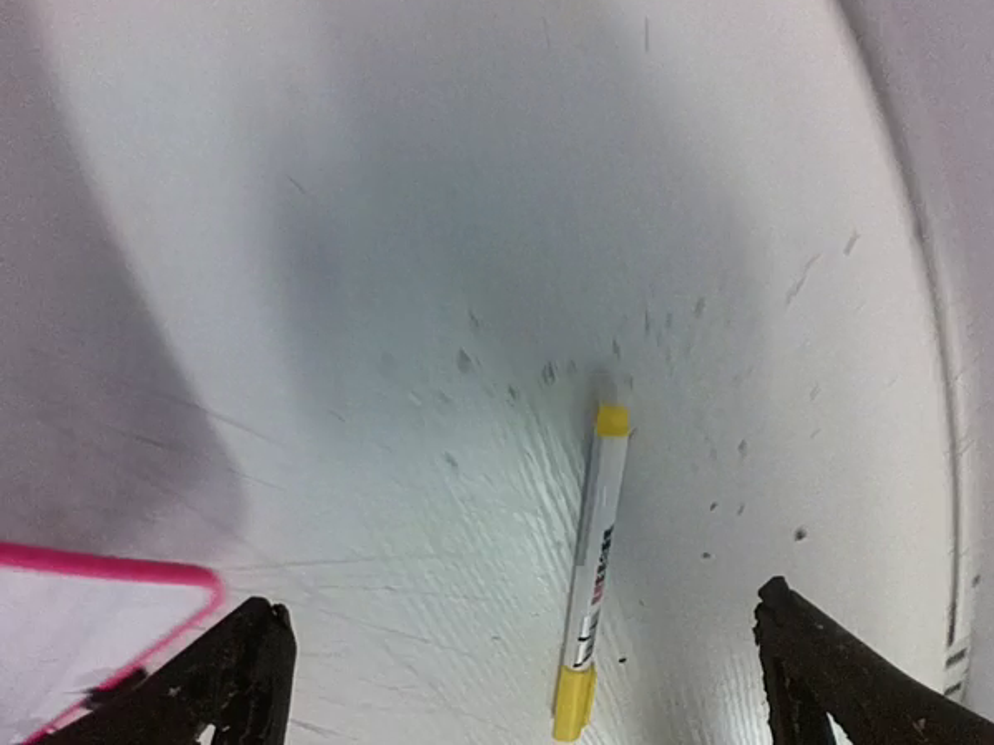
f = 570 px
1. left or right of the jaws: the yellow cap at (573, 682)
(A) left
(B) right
B
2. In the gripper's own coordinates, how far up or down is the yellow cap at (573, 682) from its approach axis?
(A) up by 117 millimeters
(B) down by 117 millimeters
B
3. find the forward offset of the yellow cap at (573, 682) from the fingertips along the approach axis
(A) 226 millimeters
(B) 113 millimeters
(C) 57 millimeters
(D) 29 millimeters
C
